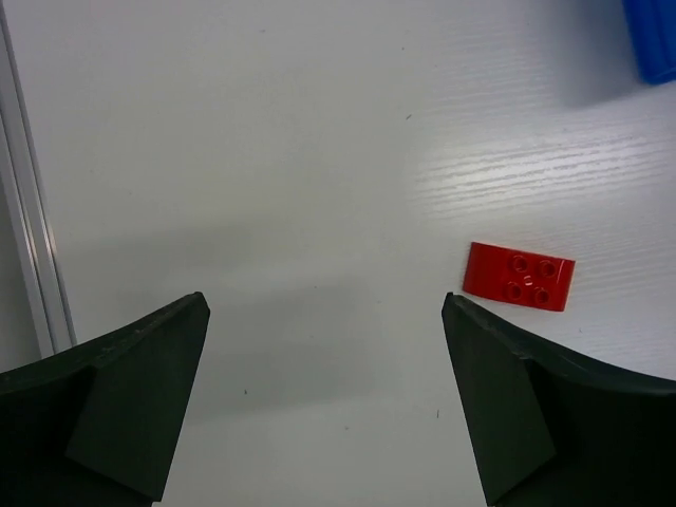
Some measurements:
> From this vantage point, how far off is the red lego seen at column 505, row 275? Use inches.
Estimated at 9.8 in.
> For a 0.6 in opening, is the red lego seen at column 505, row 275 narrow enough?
no
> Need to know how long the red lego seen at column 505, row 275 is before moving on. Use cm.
Somewhere around 6.1 cm.
